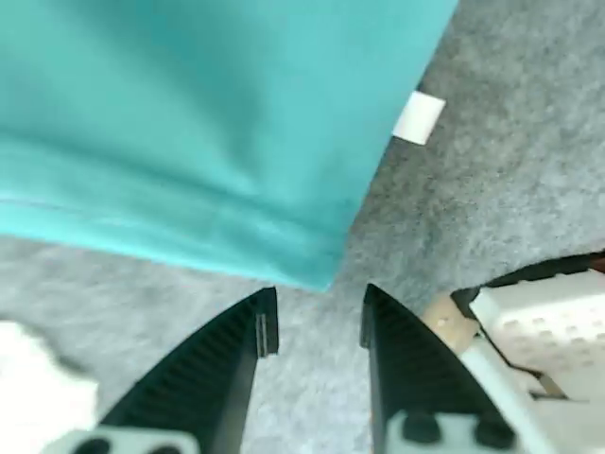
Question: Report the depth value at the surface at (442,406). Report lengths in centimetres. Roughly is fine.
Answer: It's 8 centimetres away.

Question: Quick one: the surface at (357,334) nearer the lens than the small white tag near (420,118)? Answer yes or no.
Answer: no

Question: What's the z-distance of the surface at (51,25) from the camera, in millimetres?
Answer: Roughly 105 millimetres from the viewpoint.

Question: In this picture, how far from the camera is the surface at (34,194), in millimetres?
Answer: 124 millimetres.

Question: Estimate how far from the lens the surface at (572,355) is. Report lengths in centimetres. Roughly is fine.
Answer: It's about 17 centimetres away.

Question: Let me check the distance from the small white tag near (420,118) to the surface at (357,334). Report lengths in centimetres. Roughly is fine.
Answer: The distance is about 9 centimetres.

